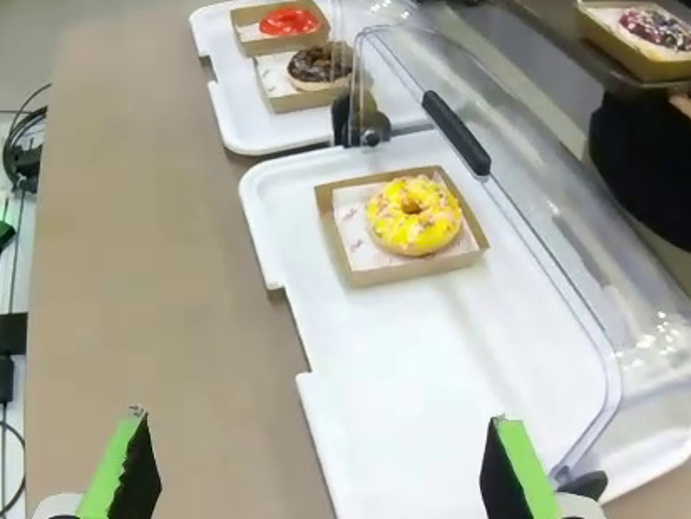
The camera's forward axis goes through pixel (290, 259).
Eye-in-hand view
**Question:** Identify the yellow donut and give its position relative to the camera as x, y, z in metres, using the axes x forward, y left, z up.
**Answer:** 0.575, -0.118, 0.046

